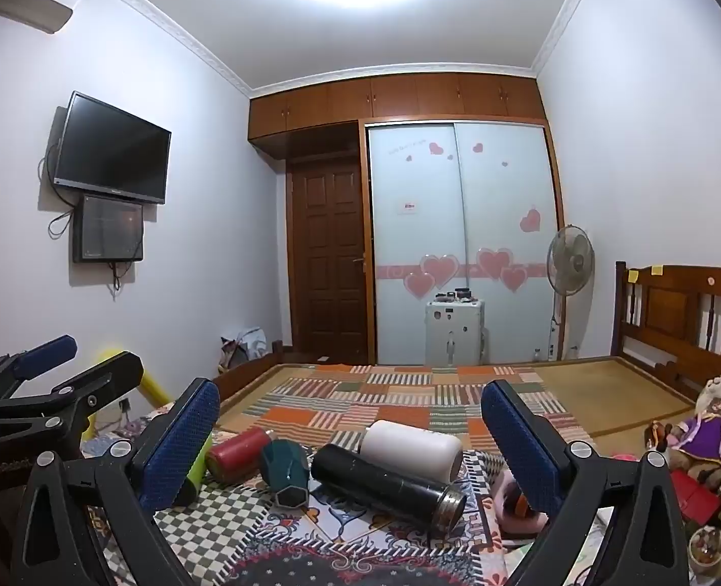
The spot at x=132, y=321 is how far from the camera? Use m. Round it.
1.27 metres.
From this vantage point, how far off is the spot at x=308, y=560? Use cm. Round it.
24 centimetres.
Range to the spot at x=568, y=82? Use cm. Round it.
143 centimetres.
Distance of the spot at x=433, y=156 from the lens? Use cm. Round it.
221 centimetres.
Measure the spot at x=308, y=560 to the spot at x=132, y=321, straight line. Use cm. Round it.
151 centimetres.
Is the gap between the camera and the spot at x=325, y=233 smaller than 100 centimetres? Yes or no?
No.
